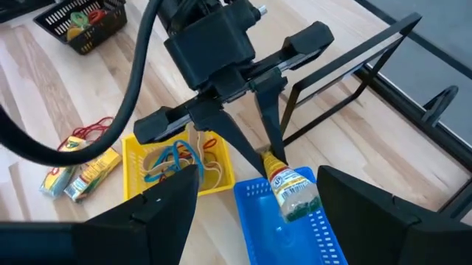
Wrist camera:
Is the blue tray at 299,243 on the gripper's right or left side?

Right

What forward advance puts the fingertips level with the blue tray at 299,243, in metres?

0.172 m

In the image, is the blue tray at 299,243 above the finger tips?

Nope

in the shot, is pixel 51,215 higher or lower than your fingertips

Lower

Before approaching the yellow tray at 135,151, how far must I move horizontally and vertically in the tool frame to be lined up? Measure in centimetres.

17.1 cm left, then 10.4 cm down

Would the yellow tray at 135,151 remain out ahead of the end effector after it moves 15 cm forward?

Yep

